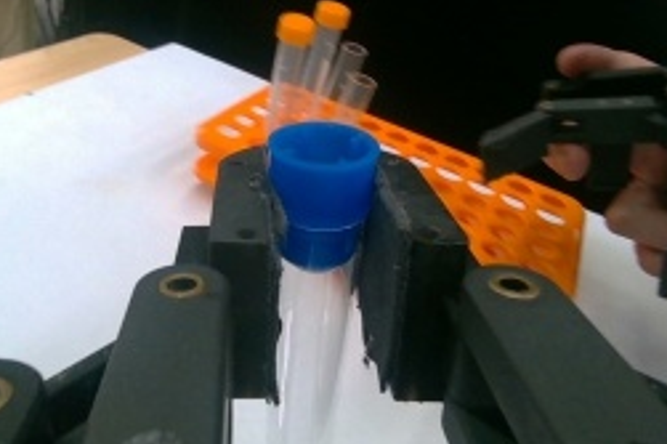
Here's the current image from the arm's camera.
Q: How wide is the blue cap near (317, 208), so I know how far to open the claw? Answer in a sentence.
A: The width of the blue cap near (317, 208) is 0.016 m.
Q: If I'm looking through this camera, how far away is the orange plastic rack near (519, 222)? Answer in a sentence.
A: Measured from the camera, the orange plastic rack near (519, 222) is 0.358 m away.
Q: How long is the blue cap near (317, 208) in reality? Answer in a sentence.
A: In real life, the blue cap near (317, 208) is about 0.027 m long.
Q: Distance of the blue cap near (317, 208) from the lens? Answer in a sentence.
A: The z-distance from the camera to the blue cap near (317, 208) is 0.096 m.
